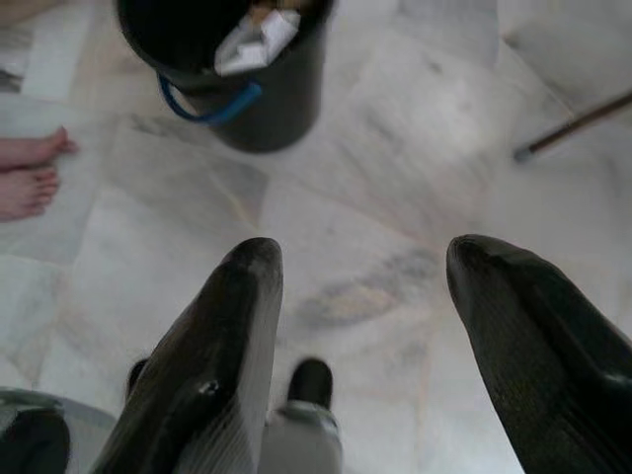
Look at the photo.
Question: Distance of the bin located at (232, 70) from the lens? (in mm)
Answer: around 482 mm

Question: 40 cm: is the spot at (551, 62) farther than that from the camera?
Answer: yes

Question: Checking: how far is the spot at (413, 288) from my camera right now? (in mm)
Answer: around 686 mm

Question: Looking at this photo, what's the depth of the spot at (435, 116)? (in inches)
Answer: around 29.9 in

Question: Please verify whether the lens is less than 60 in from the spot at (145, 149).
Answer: yes

